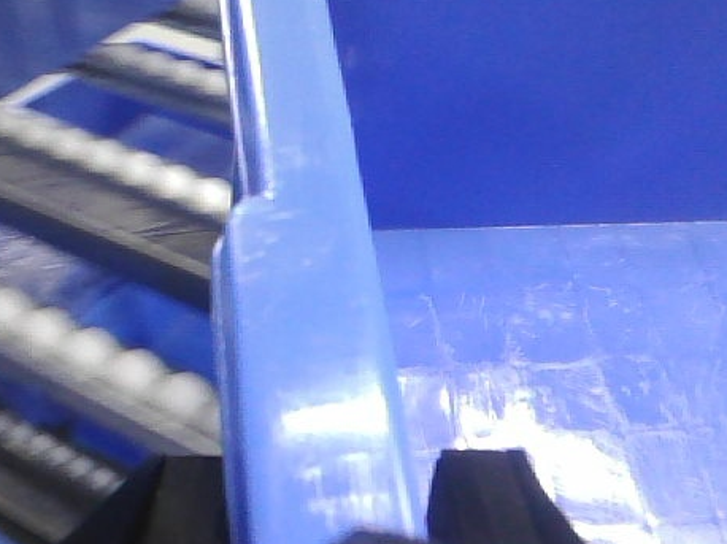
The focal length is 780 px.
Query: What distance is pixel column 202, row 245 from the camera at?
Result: Looks like 46.3 centimetres.
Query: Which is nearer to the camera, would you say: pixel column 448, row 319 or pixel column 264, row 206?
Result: Pixel column 264, row 206 sits closer.
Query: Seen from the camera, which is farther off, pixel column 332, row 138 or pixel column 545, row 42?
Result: Pixel column 545, row 42, I'd say.
